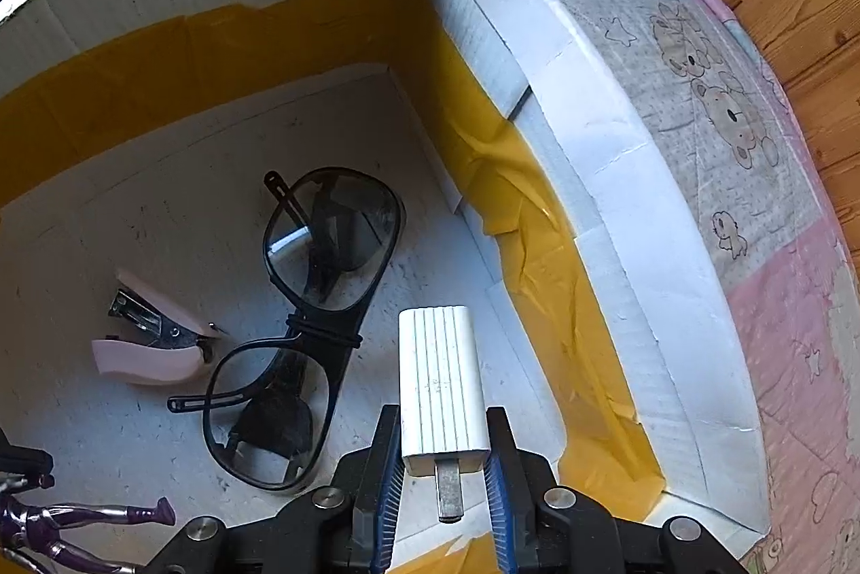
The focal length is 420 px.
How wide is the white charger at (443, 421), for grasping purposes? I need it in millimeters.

21mm

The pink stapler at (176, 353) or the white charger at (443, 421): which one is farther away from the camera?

The pink stapler

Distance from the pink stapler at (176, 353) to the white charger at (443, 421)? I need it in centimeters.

11.5cm

